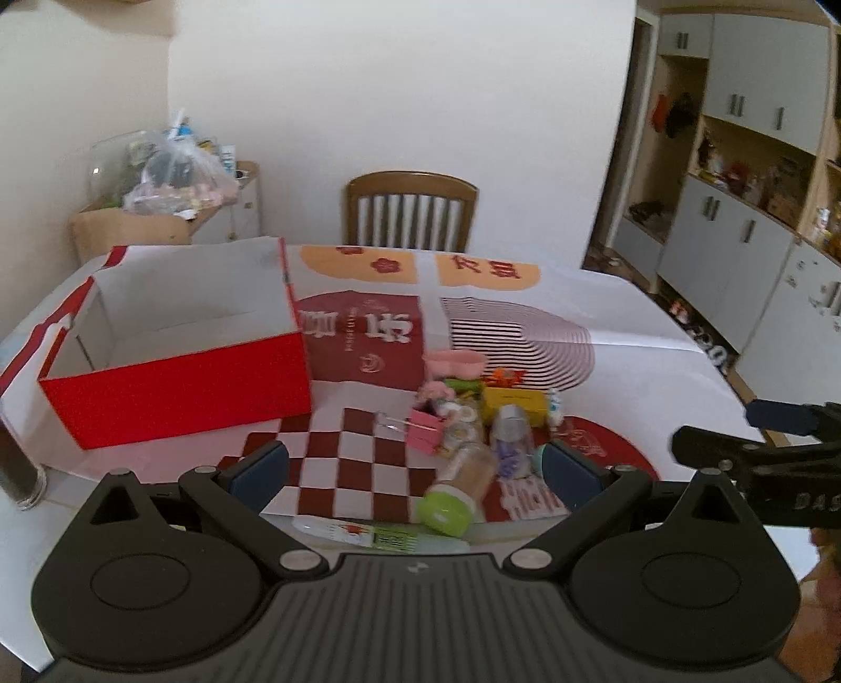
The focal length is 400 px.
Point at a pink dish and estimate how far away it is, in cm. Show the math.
Location: (462, 363)
Edges: (426, 365), (486, 365)
Size in pixels = 486 - 426 = 60 px
Real size ≈ 6.9 cm
Distance from the camera = focal length * real size / size in pixels = 400 * 6.9 / 60 = 46.0 cm
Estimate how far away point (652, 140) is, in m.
2.384
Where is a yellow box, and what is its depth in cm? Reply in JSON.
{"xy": [530, 399], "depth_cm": 40.7}
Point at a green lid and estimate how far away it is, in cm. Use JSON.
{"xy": [445, 513], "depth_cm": 28.6}
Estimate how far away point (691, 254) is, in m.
2.025
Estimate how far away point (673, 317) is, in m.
2.286
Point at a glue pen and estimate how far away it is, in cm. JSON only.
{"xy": [342, 532], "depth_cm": 28.3}
